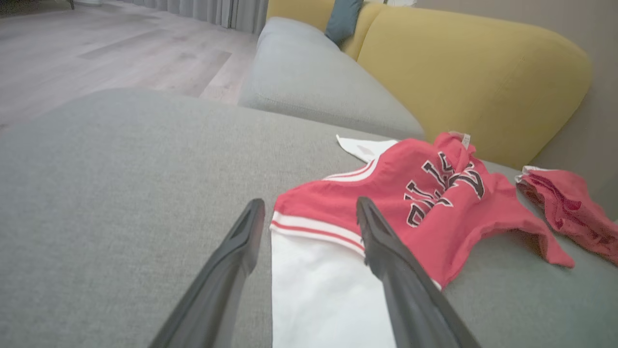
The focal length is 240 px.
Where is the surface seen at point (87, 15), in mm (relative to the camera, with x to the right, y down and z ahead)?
(-1952, -1497, 1942)

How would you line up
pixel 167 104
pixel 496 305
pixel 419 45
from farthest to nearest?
pixel 419 45 → pixel 167 104 → pixel 496 305

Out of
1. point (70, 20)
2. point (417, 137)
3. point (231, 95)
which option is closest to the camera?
point (417, 137)

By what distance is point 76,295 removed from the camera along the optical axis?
14.1cm

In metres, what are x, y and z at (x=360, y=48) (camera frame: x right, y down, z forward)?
(0.330, -0.873, 1.500)

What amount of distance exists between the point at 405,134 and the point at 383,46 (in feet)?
2.509

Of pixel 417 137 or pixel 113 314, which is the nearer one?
pixel 113 314

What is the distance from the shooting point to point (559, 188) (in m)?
0.347

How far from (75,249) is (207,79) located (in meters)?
1.569

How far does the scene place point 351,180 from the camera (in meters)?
0.264

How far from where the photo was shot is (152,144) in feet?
0.869

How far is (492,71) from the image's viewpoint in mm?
589

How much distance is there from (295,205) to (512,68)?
0.685 meters

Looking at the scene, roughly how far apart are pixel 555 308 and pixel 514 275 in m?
0.050

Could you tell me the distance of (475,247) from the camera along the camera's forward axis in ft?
0.866

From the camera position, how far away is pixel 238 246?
0.257ft

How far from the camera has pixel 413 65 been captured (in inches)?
36.05

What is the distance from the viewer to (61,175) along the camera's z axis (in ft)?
0.668

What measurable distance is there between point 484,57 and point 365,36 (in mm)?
1008

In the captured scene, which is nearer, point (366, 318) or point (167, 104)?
point (366, 318)

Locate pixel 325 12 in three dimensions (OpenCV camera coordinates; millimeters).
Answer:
(164, -1690, 2281)

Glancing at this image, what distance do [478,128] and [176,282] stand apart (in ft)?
2.515
